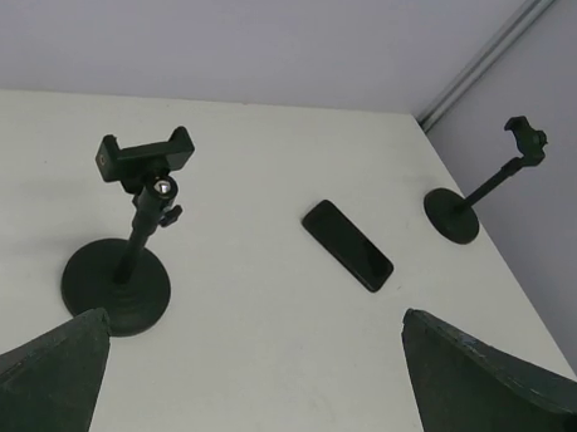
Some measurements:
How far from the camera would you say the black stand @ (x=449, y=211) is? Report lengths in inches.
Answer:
Close to 33.4 in.
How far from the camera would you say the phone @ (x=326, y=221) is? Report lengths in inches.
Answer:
Close to 27.9 in.
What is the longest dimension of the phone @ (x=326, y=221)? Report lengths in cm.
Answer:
Around 14.7 cm, longest side.
